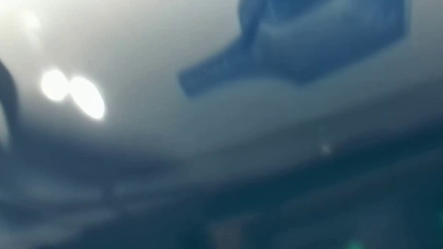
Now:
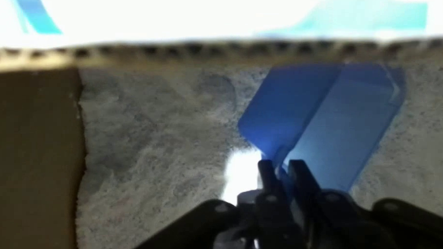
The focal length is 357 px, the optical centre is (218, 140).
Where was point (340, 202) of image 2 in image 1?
on the gripper
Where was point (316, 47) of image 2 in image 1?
moved
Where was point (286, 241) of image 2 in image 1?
on the gripper
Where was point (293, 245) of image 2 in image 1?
on the gripper
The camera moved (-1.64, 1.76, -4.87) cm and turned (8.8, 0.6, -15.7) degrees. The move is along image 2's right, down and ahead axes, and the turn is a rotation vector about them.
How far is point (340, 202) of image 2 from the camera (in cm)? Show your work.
Match in image 1: it moves with the camera, so can't triangulate
Depth ≈ 12.5 cm
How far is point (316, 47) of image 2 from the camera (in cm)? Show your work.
Match in image 1: it moved, so can't triangulate
Depth ≈ 4.7 cm
